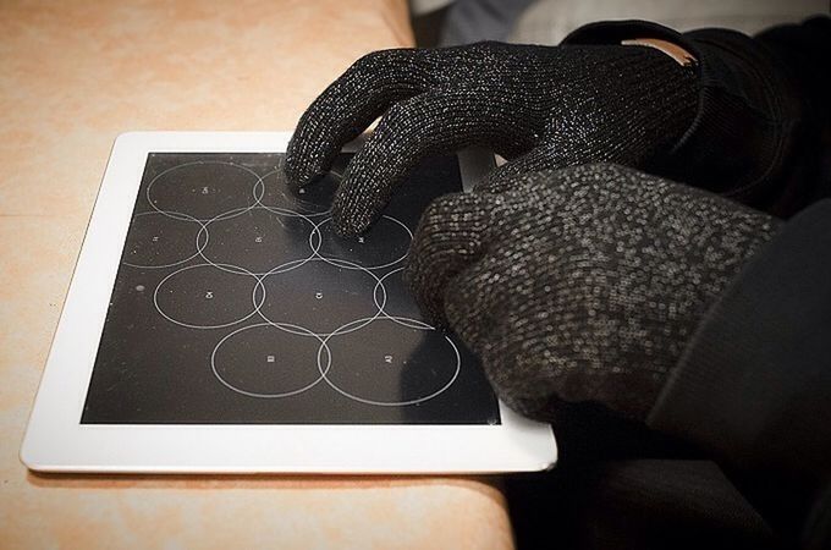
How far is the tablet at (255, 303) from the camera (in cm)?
56.5
